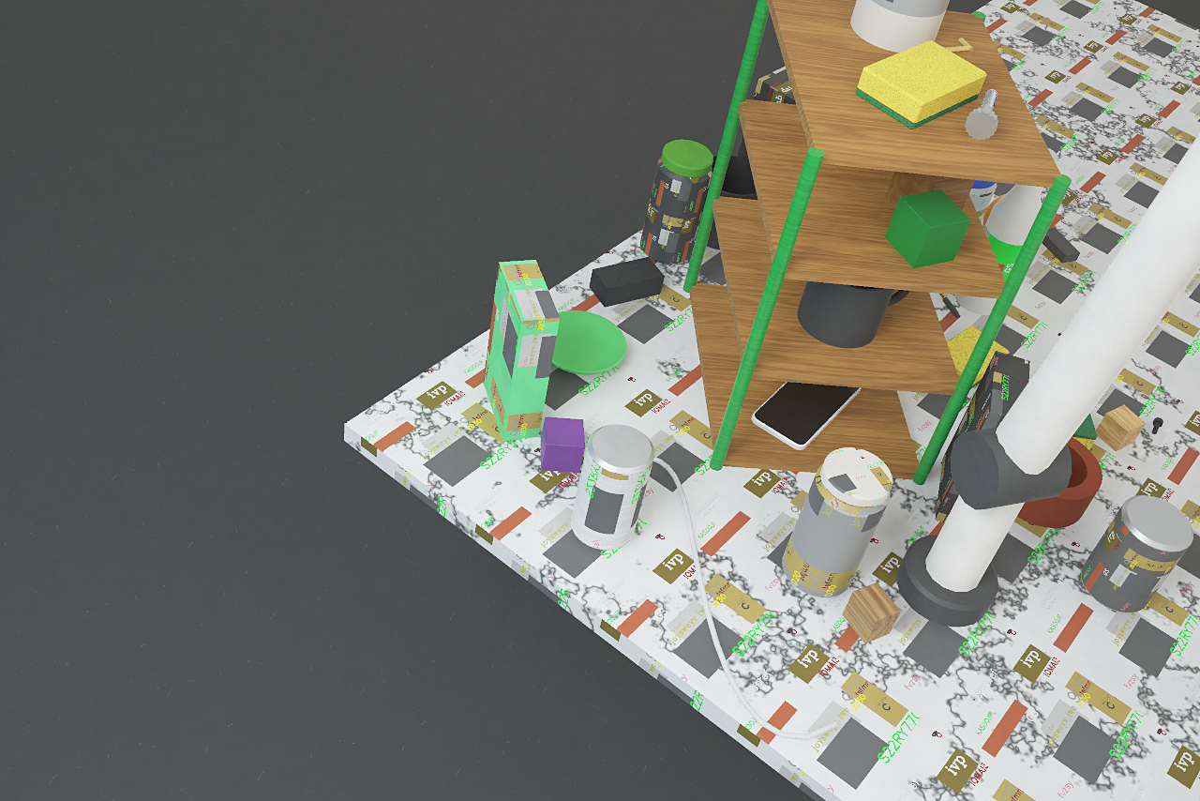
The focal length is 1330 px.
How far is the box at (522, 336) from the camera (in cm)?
143.2
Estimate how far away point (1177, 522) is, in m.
1.346
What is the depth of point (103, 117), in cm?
279.3
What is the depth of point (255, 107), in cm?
290.7
